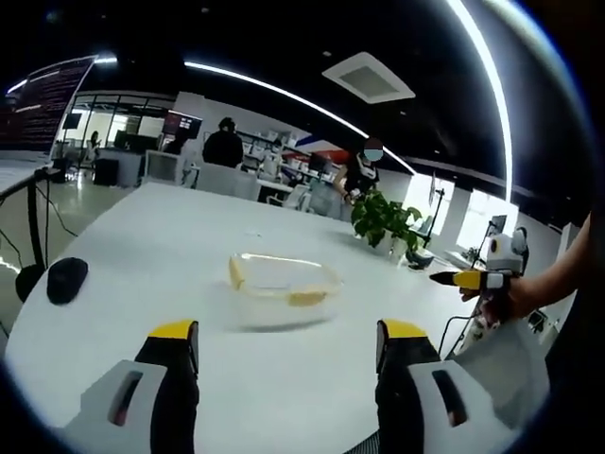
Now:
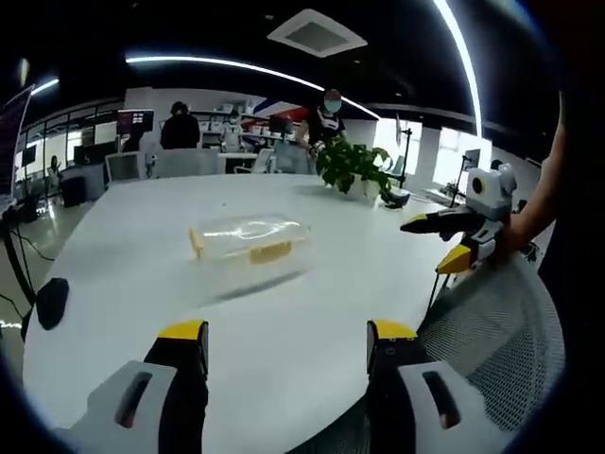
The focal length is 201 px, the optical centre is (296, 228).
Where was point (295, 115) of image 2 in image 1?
[335, 157]
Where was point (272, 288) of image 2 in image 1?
[299, 331]
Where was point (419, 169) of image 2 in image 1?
[444, 230]
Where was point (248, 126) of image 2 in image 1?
[287, 158]
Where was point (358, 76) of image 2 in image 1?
[401, 128]
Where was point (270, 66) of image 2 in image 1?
[320, 103]
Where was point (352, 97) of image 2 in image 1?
[392, 149]
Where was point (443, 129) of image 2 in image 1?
[474, 191]
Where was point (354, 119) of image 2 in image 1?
[390, 170]
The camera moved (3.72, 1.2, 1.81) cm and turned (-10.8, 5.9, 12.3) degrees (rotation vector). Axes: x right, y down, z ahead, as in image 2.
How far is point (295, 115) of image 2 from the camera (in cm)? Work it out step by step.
Same point in image 1: (335, 157)
Lens distortion: too large to triangulate
Depth by eye ≈ 543.9 cm
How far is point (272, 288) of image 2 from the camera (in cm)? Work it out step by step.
Same point in image 1: (299, 331)
Lens distortion: too large to triangulate
Depth by eye ≈ 28.6 cm
